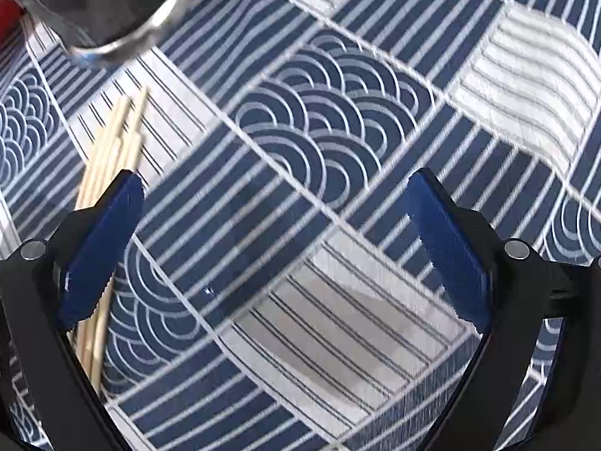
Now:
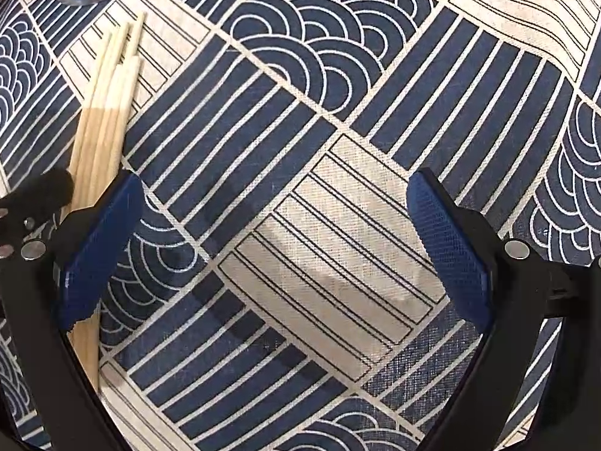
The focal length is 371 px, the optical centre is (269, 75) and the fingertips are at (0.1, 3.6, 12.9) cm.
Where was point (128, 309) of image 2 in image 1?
[132, 365]
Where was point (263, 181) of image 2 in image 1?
[263, 266]
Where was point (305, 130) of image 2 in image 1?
[303, 222]
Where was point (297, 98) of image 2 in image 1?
[297, 191]
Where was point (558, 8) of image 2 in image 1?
[556, 100]
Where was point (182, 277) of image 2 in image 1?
[184, 342]
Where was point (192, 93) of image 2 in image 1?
[198, 176]
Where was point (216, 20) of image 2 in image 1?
[223, 106]
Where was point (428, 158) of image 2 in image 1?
[416, 252]
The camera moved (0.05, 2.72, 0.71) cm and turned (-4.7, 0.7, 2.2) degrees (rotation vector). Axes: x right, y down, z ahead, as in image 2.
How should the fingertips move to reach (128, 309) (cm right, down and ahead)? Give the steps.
Same point in image 1: (132, 365)
Lens distortion: too large to triangulate
Estimated depth ≈ 12.9 cm
Right of the camera ≈ -6.2 cm
Down from the camera ≈ 10.2 cm
From the fingertips = (right, down, depth) - fingertips = (-6.2, 10.2, 12.9) - (0.1, 3.6, 12.9) = (-6.3, 6.6, 0.0) cm
Would closing now pinch that exact spot? no
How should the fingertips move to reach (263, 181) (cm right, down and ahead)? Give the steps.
Same point in image 1: (263, 266)
Lens distortion: too large to triangulate
Estimated depth ≈ 14.0 cm
Right of the camera = (x - centre x) * depth / focal length = (263 - 269) * 14.0 / 371 = -0.2 cm
Down from the camera = (y - centre y) * depth / focal length = (181 - 75) * 14.0 / 371 = 4.0 cm
From the fingertips = (right, down, depth) - fingertips = (-0.2, 4.0, 14.0) - (0.1, 3.6, 12.9) = (-0.3, 0.4, 1.1) cm
Would closing now pinch that exact spot? maybe
